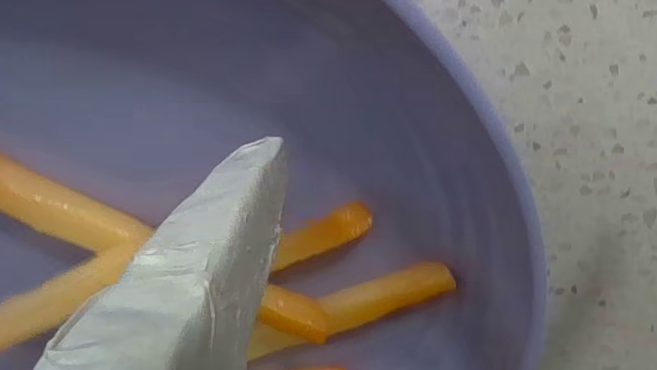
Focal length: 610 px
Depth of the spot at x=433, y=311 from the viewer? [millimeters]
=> 161 mm.
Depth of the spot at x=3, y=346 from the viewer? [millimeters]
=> 173 mm.
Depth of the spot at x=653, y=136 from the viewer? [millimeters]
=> 129 mm.
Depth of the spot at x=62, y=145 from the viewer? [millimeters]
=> 152 mm.
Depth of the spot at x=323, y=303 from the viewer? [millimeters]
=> 163 mm.
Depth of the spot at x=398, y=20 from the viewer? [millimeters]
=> 120 mm.
